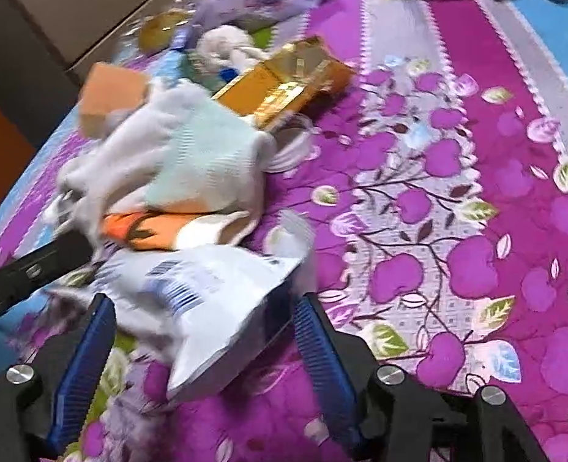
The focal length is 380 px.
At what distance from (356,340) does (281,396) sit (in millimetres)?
50

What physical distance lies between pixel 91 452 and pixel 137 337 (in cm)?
6.4

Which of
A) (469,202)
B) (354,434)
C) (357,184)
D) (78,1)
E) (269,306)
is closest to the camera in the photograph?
(354,434)

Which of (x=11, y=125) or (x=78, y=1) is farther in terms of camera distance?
(x=11, y=125)

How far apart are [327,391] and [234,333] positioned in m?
0.04

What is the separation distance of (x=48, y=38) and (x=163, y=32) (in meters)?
0.41

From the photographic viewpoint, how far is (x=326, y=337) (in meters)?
0.10

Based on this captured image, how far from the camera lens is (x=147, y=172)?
0.17 metres

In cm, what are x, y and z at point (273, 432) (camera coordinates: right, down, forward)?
(0.0, 7.3, 12.3)

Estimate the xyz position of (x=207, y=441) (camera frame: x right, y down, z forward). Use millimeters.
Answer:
(-26, 82, 128)

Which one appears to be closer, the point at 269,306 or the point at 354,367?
the point at 354,367

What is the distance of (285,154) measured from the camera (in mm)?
220

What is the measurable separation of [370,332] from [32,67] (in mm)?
969

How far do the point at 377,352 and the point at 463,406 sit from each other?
0.05m

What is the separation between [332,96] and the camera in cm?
23.8

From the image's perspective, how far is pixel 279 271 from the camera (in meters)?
0.13

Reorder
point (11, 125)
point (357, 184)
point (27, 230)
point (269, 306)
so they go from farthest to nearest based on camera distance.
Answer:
point (11, 125), point (27, 230), point (357, 184), point (269, 306)

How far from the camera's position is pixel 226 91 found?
22.0 centimetres

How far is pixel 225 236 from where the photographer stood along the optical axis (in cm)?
15.9

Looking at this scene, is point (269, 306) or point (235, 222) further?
point (235, 222)

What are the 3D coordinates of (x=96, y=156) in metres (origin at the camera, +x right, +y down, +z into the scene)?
(-0.095, -0.038, 0.173)

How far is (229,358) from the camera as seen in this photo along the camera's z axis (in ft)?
0.37

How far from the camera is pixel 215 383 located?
11.6 cm
